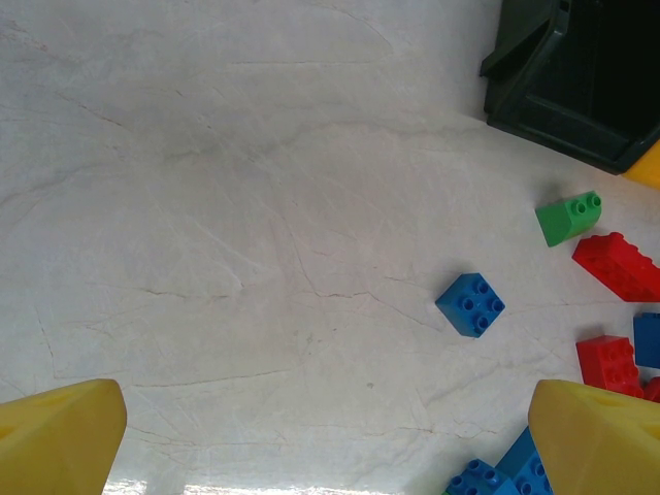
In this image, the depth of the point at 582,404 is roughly 7.5 cm.
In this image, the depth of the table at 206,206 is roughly 24.8 cm.
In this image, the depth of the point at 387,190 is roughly 28.3 cm.
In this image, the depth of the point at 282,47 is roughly 27.4 cm.
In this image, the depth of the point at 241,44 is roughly 26.6 cm.
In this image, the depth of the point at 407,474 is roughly 26.3 cm.
